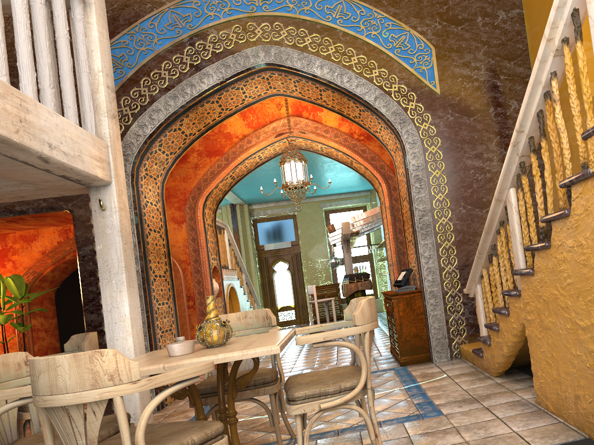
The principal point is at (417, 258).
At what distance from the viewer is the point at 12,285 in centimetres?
850

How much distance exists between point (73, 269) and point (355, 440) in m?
8.68

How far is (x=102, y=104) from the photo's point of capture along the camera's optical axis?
14.5 ft

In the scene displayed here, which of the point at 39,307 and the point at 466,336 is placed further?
the point at 39,307

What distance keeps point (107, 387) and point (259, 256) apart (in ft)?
52.1

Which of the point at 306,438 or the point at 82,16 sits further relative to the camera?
the point at 82,16

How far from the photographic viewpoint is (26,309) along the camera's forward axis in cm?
902

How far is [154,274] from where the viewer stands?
6.72 metres

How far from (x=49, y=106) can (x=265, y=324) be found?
2316 millimetres

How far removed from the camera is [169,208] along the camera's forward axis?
9492mm

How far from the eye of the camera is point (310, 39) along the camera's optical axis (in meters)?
6.85

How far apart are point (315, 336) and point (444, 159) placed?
4.56 meters

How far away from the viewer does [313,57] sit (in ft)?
22.2

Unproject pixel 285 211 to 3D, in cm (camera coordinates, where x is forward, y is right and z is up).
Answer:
(1737, -463, 162)

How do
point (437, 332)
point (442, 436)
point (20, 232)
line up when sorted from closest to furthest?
point (442, 436) < point (437, 332) < point (20, 232)

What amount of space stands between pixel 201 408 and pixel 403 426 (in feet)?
5.69

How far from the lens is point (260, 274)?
682 inches

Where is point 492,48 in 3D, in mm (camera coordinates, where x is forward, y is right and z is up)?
(7262, 1065, 3083)

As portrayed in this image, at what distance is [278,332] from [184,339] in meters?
0.70

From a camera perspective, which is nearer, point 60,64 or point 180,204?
point 60,64

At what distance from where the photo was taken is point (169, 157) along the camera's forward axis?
23.9 feet

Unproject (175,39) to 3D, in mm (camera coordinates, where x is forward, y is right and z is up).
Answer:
(6559, -3245, 2899)

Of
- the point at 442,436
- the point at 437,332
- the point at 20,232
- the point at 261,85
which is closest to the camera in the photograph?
the point at 442,436
